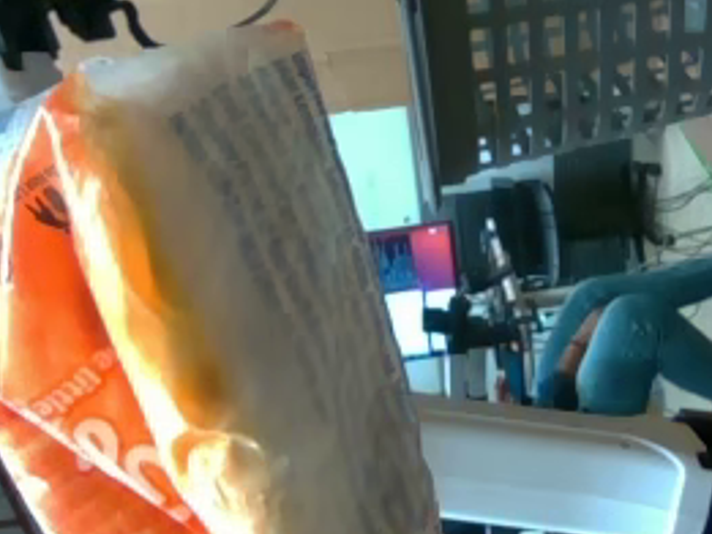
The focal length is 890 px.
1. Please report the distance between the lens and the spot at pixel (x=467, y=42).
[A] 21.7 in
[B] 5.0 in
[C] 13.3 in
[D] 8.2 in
A
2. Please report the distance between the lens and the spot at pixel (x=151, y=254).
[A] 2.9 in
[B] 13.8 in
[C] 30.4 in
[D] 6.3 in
A
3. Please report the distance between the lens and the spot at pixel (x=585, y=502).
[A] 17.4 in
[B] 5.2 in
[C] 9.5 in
A
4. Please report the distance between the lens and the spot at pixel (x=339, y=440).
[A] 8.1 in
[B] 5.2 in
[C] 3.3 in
C
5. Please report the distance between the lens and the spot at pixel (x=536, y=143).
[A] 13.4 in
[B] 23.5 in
B
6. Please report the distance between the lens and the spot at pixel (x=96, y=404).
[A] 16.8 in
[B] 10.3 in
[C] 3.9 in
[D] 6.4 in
C
